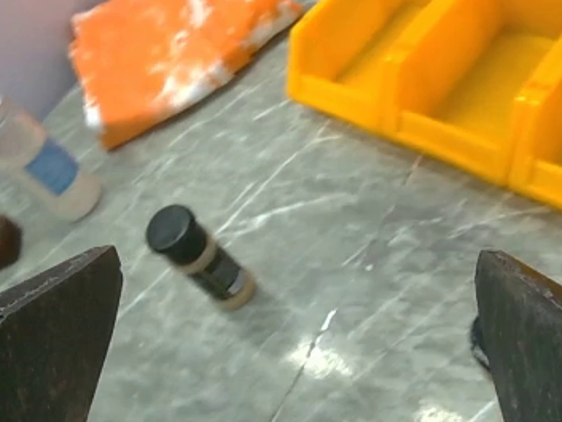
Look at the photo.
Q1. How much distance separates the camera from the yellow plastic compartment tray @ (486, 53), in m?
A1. 0.580 m

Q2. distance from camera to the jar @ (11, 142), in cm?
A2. 57.9 cm

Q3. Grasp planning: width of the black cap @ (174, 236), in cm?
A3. 4.5 cm

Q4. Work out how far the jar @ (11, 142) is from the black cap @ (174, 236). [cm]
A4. 23.9 cm

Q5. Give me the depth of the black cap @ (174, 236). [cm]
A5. 44.5 cm

